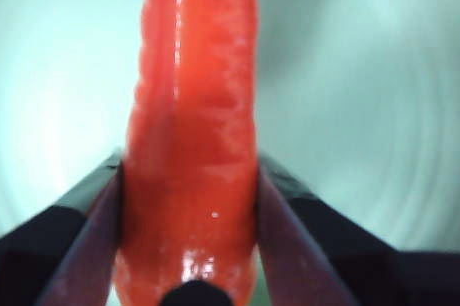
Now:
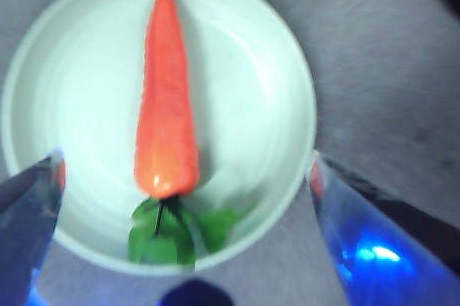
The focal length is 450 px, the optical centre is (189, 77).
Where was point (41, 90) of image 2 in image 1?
out of view
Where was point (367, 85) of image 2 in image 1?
out of view
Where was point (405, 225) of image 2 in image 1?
on the gripper
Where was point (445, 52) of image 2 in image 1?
out of view
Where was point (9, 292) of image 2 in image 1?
on the gripper
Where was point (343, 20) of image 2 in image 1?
out of view
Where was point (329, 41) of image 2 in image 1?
out of view
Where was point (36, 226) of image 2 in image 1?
on the gripper
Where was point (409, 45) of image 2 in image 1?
out of view
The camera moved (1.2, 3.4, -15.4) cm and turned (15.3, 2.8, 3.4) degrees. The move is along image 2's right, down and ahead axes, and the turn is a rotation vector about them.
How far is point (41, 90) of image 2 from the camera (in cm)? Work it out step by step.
In image 1: out of view, so can't triangulate
Depth by eye ≈ 30.6 cm
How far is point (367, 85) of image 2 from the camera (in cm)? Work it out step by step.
In image 1: out of view, so can't triangulate
Depth by eye ≈ 31.7 cm
